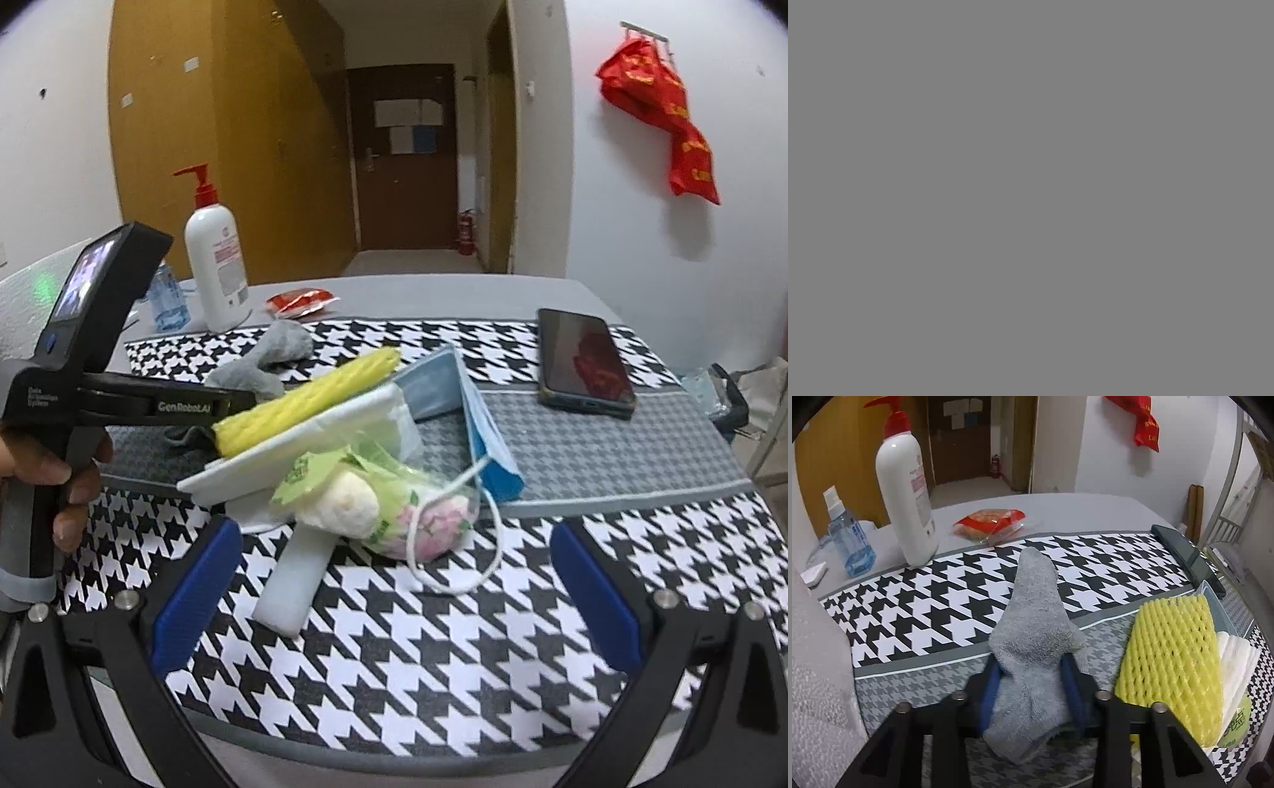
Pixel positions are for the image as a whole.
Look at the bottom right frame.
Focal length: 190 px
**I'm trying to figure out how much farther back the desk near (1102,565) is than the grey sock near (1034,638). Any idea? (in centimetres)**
The depth gap between the grey sock near (1034,638) and the farther desk near (1102,565) is 9.3 cm.

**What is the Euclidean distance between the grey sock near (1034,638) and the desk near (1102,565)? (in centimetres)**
The straight-line distance between the grey sock near (1034,638) and the desk near (1102,565) is 13.3 cm.

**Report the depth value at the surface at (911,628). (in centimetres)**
The estimated depth of the surface at (911,628) from the camera is 13.9 cm.

